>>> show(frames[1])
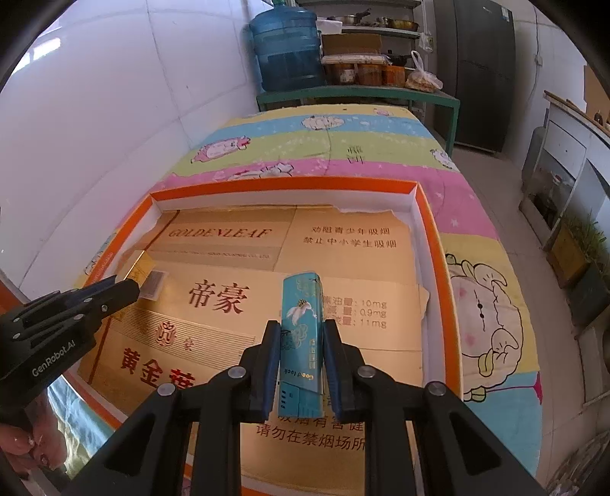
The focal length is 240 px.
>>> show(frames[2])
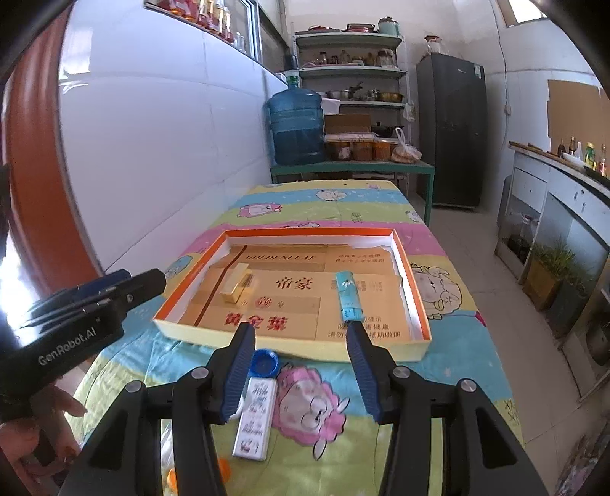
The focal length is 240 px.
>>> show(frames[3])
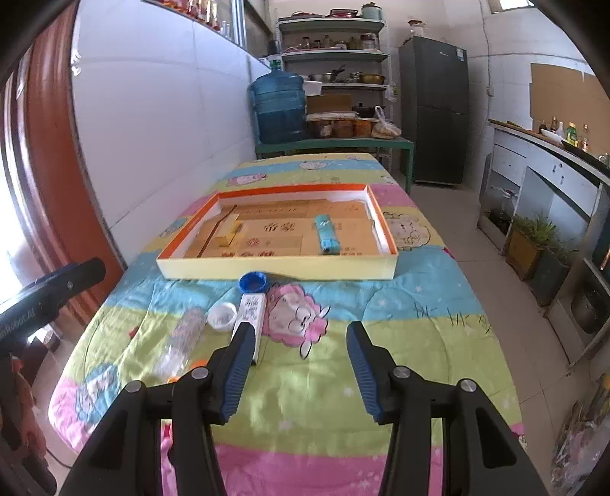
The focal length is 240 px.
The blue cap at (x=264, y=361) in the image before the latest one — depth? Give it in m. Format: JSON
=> {"result_m": 0.209}
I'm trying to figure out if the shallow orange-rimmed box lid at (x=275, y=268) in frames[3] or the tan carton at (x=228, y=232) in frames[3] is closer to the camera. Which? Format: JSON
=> {"result": "shallow orange-rimmed box lid"}
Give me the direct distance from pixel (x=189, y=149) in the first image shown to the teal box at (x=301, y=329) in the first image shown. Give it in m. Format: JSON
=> {"result_m": 0.507}
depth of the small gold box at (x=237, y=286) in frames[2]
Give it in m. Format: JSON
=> {"result_m": 0.294}
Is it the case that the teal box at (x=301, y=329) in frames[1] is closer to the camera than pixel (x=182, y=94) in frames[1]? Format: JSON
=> {"result": true}
